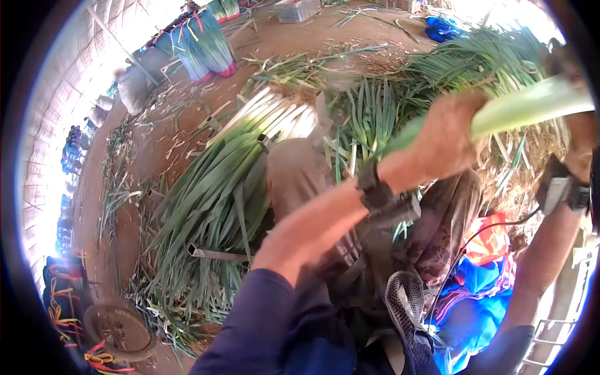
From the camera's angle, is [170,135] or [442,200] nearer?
[442,200]

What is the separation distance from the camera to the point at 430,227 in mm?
384

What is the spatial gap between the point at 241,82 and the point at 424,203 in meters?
1.534

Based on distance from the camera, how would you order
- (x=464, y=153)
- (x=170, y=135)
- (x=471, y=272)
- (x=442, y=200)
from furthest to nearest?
1. (x=170, y=135)
2. (x=471, y=272)
3. (x=442, y=200)
4. (x=464, y=153)

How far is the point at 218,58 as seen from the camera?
1.210m

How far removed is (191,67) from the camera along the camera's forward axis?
1292mm

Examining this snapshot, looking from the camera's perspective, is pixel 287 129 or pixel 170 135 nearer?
pixel 287 129

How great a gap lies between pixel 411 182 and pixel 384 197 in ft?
0.127

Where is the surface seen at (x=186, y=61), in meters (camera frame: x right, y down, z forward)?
(-1.219, -1.238, 1.215)

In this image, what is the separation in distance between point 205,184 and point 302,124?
0.439m

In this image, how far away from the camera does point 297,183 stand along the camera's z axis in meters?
0.404

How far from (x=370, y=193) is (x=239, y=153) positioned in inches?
18.43

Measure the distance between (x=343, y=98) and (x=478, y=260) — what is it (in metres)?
1.148

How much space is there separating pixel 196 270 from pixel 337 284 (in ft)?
1.721

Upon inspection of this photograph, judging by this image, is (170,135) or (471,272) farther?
(170,135)

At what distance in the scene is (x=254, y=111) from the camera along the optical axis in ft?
2.317

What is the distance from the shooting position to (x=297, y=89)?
705 millimetres

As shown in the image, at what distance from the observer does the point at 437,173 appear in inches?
6.88

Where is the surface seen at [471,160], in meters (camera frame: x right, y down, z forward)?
(0.172, -0.033, 0.154)

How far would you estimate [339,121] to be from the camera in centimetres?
101.9

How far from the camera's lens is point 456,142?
5.98 inches

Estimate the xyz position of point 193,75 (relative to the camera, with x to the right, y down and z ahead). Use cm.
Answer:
(-122.0, -117.0, 140.3)

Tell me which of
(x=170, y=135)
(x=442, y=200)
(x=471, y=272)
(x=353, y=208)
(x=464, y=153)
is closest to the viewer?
(x=464, y=153)
